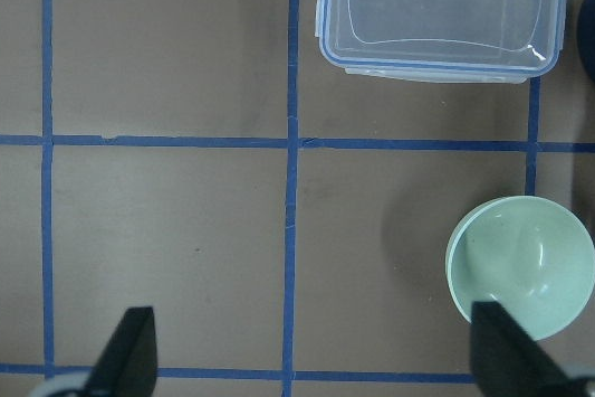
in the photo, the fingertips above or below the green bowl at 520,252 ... below
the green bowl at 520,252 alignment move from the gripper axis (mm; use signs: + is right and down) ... +236, +98
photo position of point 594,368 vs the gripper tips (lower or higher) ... lower
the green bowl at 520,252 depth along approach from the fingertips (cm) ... 34.8
